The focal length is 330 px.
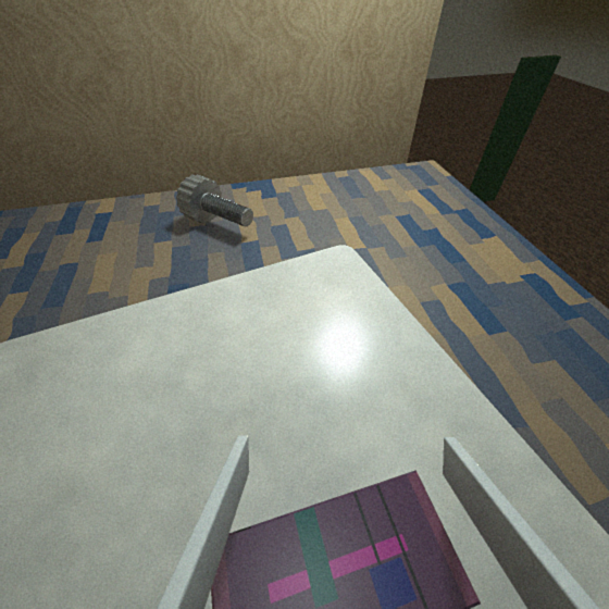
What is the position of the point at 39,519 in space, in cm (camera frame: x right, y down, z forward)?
(-14.4, 11.7, 17.9)

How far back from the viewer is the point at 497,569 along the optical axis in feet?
0.537

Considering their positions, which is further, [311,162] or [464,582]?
[311,162]

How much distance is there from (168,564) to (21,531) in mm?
84

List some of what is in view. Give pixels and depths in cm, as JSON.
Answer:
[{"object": "box", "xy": [347, 556], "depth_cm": 10.5}, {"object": "bolt", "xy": [204, 201], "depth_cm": 34.8}]

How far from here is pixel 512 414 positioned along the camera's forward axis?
21.9 centimetres

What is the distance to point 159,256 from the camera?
333mm

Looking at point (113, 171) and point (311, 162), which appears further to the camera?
point (311, 162)

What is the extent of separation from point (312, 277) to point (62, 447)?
0.222 meters

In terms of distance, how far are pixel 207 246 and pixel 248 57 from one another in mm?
265

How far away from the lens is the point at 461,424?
8.40 inches

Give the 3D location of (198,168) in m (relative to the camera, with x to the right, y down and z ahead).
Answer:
(-0.162, -0.208, 0.499)

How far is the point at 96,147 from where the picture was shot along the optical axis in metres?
0.447

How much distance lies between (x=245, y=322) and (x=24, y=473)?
6.48 inches

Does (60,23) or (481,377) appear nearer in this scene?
(481,377)

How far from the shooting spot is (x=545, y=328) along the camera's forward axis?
26.8 cm

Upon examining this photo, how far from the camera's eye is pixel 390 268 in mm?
319

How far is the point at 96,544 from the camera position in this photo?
171 mm
